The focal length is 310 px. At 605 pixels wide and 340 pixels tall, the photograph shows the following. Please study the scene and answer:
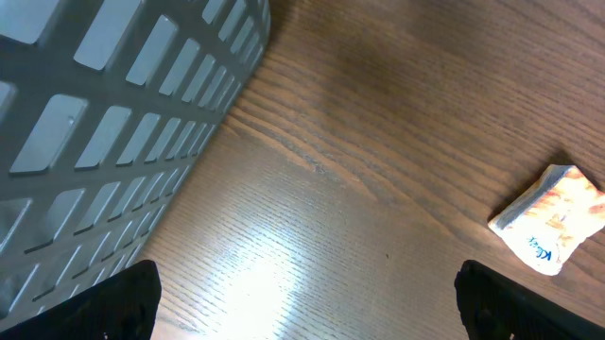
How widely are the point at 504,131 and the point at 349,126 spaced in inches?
5.18

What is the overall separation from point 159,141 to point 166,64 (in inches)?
2.24

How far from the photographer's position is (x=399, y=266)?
270 mm

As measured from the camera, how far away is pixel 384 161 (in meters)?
0.27

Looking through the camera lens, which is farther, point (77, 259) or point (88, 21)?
point (77, 259)

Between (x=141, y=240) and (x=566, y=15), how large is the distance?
409 mm

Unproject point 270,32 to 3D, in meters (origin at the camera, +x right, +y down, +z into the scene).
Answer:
(-0.031, -0.124, 0.275)

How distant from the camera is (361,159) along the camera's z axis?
0.27 meters

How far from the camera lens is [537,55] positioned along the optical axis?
0.840 feet

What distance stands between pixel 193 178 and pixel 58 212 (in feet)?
0.52

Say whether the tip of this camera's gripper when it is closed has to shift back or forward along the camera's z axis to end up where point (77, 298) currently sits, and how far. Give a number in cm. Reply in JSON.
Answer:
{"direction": "back", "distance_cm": 2.6}

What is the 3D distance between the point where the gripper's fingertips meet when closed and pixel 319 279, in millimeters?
193

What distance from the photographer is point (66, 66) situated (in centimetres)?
9.0

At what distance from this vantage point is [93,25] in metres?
0.09

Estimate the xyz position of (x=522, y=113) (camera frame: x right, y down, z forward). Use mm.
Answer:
(184, -48, 258)

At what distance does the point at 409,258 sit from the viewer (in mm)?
269

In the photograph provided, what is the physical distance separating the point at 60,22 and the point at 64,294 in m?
0.17

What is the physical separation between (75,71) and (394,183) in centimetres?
23.4

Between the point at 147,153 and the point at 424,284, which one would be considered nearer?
the point at 147,153

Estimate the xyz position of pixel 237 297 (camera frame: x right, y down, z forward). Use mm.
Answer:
(-63, 118, 284)

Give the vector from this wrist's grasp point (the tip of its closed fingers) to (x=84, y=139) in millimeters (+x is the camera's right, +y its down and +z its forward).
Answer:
(-84, -46, 21)

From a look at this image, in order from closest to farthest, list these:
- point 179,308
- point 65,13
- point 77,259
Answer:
point 65,13 → point 77,259 → point 179,308

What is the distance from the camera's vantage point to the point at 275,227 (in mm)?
279

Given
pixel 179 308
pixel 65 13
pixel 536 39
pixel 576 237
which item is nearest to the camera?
pixel 65 13

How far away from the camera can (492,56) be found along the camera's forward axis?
0.850 ft

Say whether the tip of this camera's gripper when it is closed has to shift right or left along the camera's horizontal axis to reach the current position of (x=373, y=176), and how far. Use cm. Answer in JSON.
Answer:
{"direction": "right", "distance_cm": 6.1}

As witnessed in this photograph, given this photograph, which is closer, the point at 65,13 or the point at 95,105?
the point at 65,13
